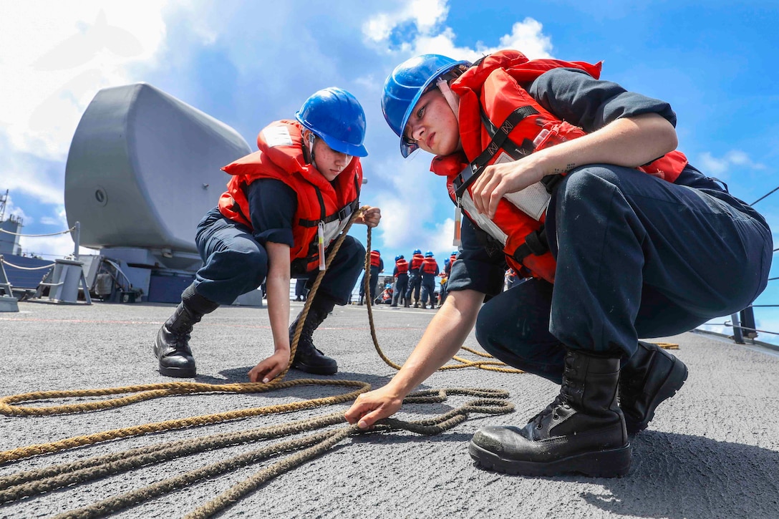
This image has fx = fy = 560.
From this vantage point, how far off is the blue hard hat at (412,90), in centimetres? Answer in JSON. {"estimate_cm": 141.5}
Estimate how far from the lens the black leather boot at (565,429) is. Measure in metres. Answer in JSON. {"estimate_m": 1.053}
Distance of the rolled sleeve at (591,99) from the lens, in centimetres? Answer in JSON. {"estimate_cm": 112.3}
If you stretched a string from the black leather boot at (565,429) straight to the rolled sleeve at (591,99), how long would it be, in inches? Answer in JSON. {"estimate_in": 25.2}
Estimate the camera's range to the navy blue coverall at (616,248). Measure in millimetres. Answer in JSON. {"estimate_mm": 1035}
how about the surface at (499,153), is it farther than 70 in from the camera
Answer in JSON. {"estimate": false}
